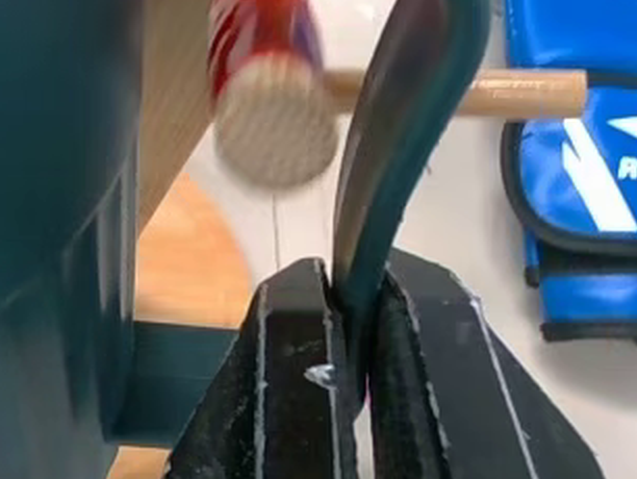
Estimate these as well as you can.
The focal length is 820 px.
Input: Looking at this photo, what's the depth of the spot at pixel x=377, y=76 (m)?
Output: 0.084 m
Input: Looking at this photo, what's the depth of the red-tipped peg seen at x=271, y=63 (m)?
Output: 0.061 m
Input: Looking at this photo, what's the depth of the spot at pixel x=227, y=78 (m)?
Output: 0.062 m
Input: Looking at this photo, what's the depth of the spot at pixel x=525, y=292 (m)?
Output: 0.298 m
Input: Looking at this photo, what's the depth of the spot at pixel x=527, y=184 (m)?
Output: 0.267 m
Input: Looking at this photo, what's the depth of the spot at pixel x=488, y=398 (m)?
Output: 0.069 m
